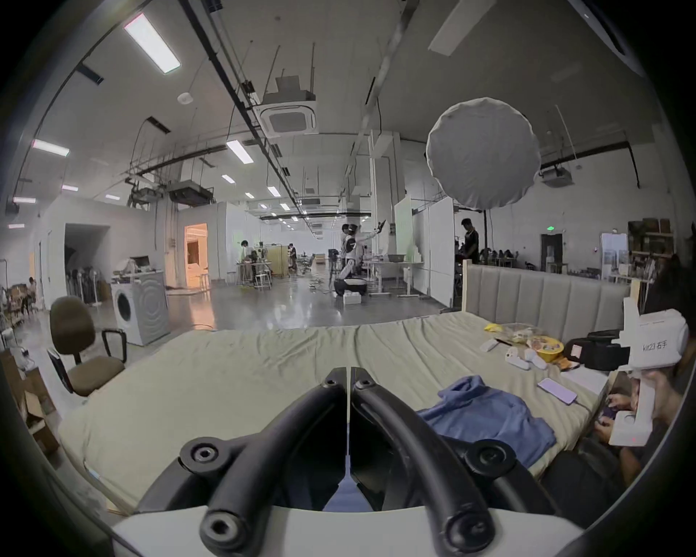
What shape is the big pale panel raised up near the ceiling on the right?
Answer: The big pale panel is round.
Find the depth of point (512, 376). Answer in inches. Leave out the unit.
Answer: 21.7
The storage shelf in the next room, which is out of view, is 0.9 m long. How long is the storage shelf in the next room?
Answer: The storage shelf in the next room is 0.9 m long.
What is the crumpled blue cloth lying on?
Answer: The crumpled blue cloth is lying on the bed.
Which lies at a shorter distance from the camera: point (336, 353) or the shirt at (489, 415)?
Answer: shirt at (489, 415)
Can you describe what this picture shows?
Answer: A black gripper points toward a bed with a pale green sheet in a large open workspace, with a washing machine, an office chair and several people in view.
